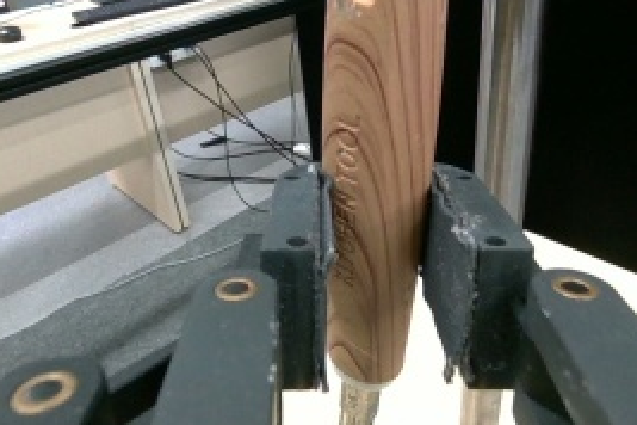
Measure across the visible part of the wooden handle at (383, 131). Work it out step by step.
Actual size ≈ 2.0 cm
Edge pixels: (324, 127), (436, 135)
Apparent size = √((436 - 324)² + (135 - 127)²) = 112 px
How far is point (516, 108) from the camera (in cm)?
14.8
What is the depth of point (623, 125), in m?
0.573
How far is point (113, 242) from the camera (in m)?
1.569
